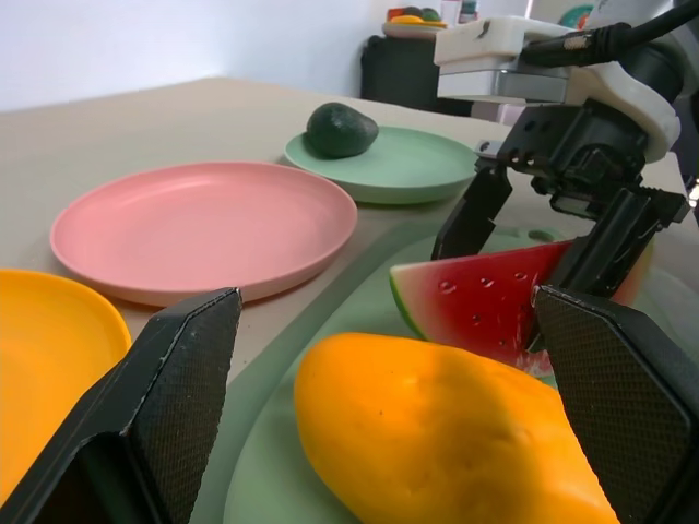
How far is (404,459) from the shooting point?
0.107 metres

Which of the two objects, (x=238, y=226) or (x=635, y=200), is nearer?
(x=635, y=200)

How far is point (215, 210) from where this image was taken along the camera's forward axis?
1.098 ft

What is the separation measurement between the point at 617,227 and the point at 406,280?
0.265ft

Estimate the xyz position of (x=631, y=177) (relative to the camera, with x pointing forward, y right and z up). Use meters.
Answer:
(0.178, 0.117, 0.036)

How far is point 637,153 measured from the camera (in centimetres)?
17.5

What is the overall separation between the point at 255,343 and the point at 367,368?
10.2 cm

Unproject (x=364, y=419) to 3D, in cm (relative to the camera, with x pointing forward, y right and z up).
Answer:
(11.4, 0.4, -4.1)

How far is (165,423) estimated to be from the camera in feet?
0.208

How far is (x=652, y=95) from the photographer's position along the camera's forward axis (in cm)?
16.8

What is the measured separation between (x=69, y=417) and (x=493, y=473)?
0.286 feet

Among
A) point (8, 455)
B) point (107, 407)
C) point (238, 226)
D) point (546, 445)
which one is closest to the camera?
point (107, 407)

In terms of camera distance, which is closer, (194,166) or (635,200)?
(635,200)

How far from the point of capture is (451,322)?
0.179 metres

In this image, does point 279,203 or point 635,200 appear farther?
point 279,203

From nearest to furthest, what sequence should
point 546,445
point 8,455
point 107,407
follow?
point 107,407 → point 546,445 → point 8,455

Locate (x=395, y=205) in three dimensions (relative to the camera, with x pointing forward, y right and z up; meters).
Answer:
(0.363, 0.038, 0.049)

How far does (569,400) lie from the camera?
3.41 inches

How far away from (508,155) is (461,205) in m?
0.038

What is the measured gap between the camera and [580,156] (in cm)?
17.5

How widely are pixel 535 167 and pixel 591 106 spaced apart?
31 millimetres

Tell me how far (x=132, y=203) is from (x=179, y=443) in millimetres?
311

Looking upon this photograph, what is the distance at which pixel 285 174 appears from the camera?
0.367 metres
